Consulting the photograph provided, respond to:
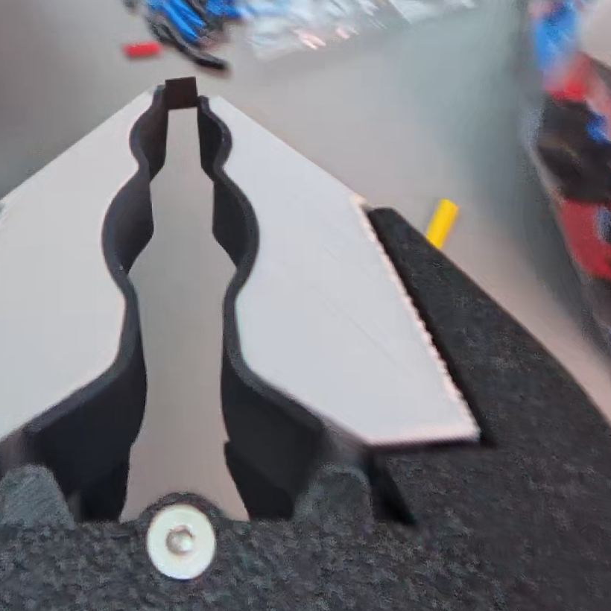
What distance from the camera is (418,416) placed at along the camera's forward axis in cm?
7.5

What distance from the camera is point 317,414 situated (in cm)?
7.3

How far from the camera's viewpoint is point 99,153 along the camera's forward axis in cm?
10.0

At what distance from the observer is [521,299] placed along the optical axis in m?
0.237

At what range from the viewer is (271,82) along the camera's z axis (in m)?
0.243

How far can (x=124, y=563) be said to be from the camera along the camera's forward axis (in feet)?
0.181

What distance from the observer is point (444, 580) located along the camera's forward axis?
60mm
